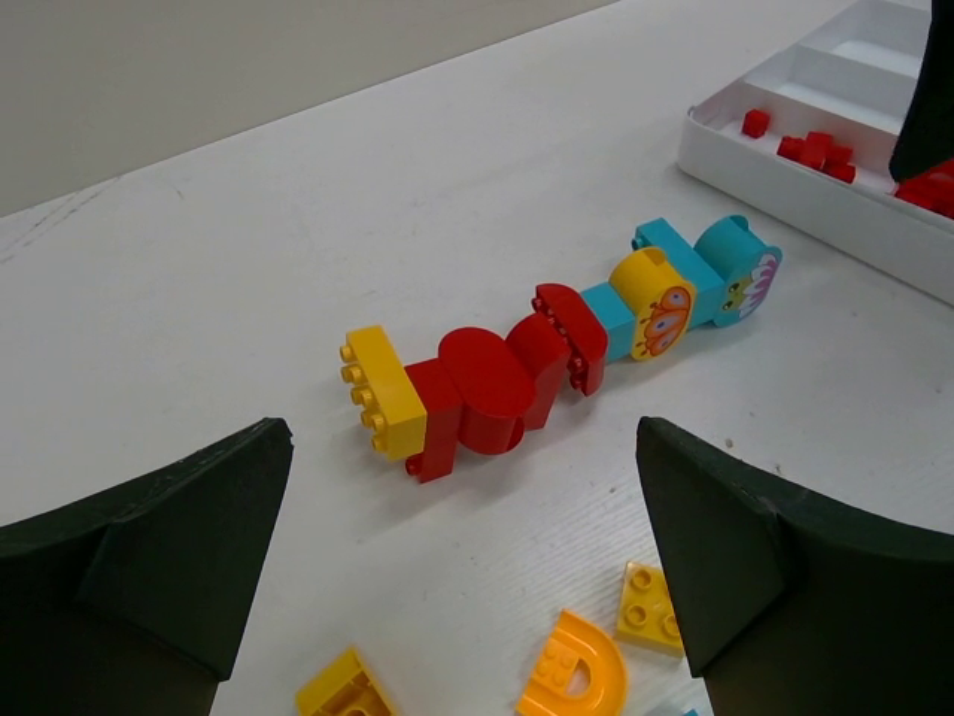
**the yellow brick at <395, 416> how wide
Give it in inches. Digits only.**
1.1

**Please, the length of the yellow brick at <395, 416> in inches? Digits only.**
2.7

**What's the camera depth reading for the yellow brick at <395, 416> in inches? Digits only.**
10.5

